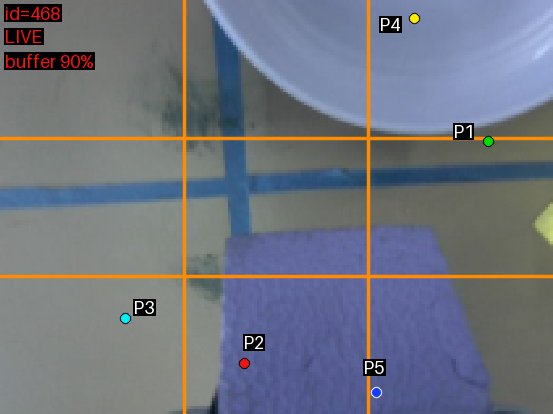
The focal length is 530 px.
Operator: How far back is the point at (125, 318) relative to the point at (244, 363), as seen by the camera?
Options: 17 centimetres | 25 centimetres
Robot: 17 centimetres
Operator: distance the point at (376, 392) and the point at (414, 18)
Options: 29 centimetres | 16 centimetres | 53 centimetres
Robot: 16 centimetres
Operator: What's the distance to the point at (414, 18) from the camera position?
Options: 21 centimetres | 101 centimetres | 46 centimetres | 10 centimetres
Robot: 21 centimetres
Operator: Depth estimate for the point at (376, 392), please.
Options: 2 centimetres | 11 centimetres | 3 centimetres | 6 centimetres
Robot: 11 centimetres
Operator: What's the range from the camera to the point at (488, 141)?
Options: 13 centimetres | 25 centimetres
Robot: 25 centimetres
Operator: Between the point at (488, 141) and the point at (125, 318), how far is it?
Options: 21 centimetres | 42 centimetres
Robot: 21 centimetres
